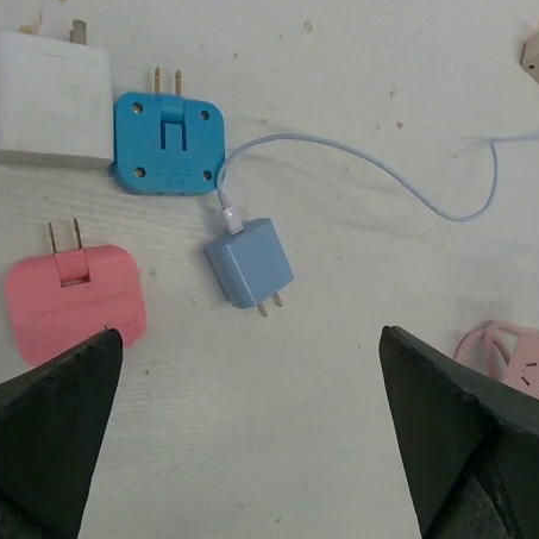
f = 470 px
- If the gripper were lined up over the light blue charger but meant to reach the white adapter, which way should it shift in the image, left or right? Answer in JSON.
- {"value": "left"}
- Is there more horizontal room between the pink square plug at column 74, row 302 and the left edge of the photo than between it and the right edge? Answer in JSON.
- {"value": "no"}
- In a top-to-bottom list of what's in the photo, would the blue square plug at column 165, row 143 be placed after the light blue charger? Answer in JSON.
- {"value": "no"}
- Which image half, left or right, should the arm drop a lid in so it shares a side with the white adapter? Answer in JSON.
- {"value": "left"}
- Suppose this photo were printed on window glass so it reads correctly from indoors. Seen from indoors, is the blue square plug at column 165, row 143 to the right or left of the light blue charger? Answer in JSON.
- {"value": "left"}
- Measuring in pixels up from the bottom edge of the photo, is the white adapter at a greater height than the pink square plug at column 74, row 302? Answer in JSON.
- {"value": "yes"}
